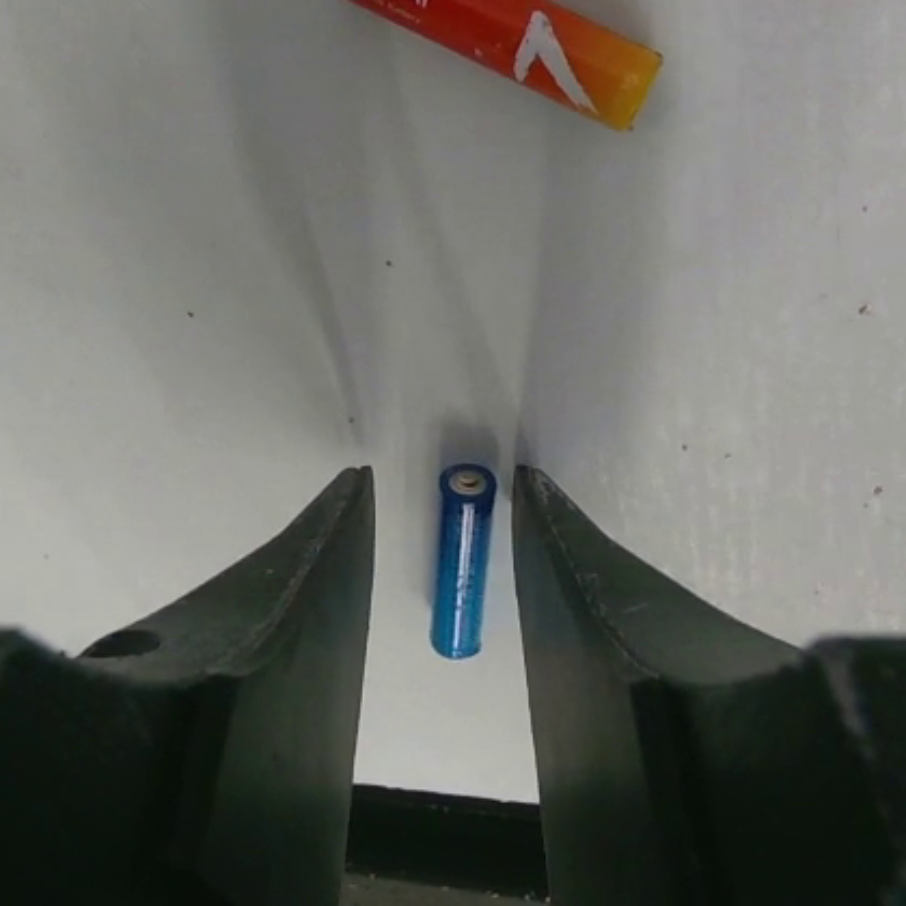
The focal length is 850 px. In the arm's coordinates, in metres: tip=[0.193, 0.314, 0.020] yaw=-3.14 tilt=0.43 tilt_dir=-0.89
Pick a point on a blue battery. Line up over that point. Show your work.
Blue battery: at (464, 561)
Going straight down, the gripper lands at: (442, 488)
Gap right in the picture ≈ 0.005 m
Gap up in the picture ≈ -0.014 m
Picture right, in the arm's axes = (cos(yaw), sin(yaw)) = (cos(-3.14), sin(-3.14)) = (-1.000, -0.002)
Picture up, in the arm's axes = (-sin(yaw), cos(yaw)) = (0.002, -1.000)
Move = gap right × picture right + gap up × picture up = 0.005 × (-1.000, -0.002) + (-0.014) × (0.002, -1.000) = (-0.005, 0.014) m
Goal = tip + move = (0.193, 0.314) + (-0.005, 0.014) = (0.188, 0.328) m
Length of the move = √((-0.005)² + 0.014²) = 0.015 m
Lined up before the move (within 0.02 m)? 0.015 < 0.02, so yes
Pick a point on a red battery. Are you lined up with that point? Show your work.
Red battery: at (488, 16)
Going straight down, the gripper lands at: (442, 488)
Gap right in the picture ≈ 0.008 m
Gap up in the picture ≈ 0.078 m
Picture right, in the arm's axes = (cos(yaw), sin(yaw)) = (cos(-3.14), sin(-3.14)) = (-1.000, -0.002)
Picture up, in the arm's axes = (-sin(yaw), cos(yaw)) = (0.002, -1.000)
Move = gap right × picture right + gap up × picture up = 0.008 × (-1.000, -0.002) + 0.078 × (0.002, -1.000) = (-0.008, -0.078) m
Goal = tip + move = (0.193, 0.314) + (-0.008, -0.078) = (0.185, 0.236) m
Length of the move = √((-0.008)² + (-0.078)²) = 0.078 m
Lined up (within 0.02 m)? 0.078 ≥ 0.02, so no
